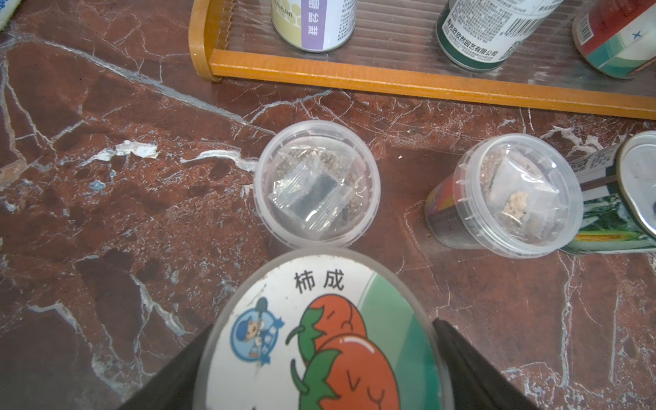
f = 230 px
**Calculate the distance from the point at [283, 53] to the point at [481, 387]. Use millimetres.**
246 millimetres

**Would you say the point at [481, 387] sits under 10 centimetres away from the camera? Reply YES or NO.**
YES

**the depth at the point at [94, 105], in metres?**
0.187 metres

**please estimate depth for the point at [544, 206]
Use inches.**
5.3 inches

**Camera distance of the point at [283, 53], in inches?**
8.3 inches

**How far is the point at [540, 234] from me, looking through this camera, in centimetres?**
13.0 centimetres

